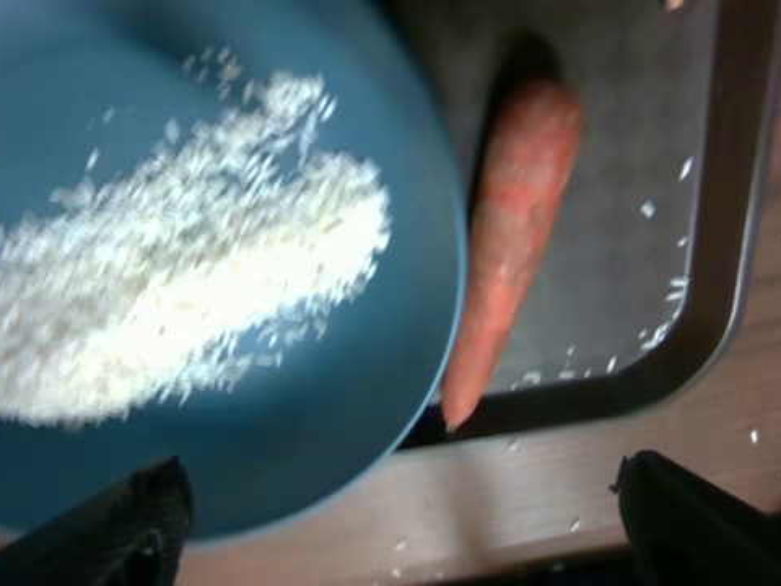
Question: Tap the rice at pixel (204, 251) on its right side, camera view. Does the rice end up farther or closer, relative to the carrot?
Answer: farther

Question: If the arm picks up objects in order from the left of the image to the right, which does it grab first, the carrot or the rice?
Answer: the rice

Question: Scanning the photo from its left edge to its right, does the centre come after or before the bowl at pixel (4, 74)?
Answer: after

